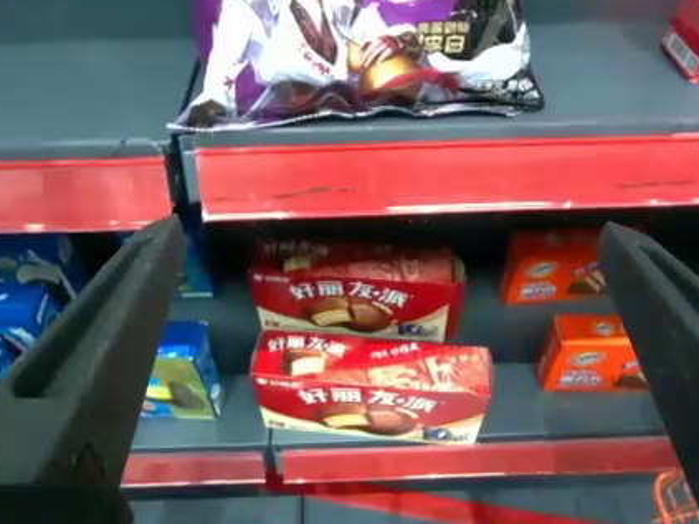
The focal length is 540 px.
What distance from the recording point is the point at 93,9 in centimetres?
41.0

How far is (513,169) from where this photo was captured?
0.964ft

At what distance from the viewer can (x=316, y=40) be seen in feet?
0.842

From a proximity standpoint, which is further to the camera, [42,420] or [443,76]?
[443,76]

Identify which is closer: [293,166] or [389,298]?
[293,166]

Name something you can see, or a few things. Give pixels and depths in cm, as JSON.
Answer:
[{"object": "purple bag", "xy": [359, 30], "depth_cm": 25.6}]

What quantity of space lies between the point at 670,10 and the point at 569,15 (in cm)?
7.5

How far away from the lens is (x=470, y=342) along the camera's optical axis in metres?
0.705

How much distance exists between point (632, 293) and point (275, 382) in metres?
0.471

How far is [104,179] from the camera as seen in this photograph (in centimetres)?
29.3

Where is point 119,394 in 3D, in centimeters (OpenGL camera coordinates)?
(-3.8, -2.2, -8.9)

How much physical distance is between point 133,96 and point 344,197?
0.489 feet

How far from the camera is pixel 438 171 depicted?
29.2cm

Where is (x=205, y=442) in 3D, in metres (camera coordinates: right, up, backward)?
(-0.161, -0.202, -0.614)

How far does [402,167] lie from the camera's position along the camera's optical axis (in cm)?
29.0

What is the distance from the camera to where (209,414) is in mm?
620

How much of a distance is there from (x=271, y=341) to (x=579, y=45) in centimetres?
38.8

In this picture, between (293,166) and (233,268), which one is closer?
(293,166)
